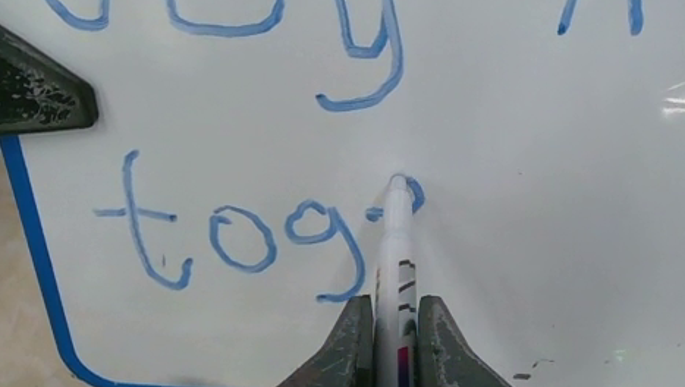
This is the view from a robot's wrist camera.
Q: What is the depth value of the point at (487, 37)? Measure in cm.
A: Approximately 16.9 cm
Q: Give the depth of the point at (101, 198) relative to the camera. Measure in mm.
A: Approximately 209 mm
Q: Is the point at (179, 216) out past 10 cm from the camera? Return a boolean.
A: True
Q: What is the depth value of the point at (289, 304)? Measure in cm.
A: Approximately 22.0 cm
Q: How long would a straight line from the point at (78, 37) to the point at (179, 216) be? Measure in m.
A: Approximately 0.059 m
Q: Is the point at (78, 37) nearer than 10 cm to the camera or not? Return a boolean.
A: False
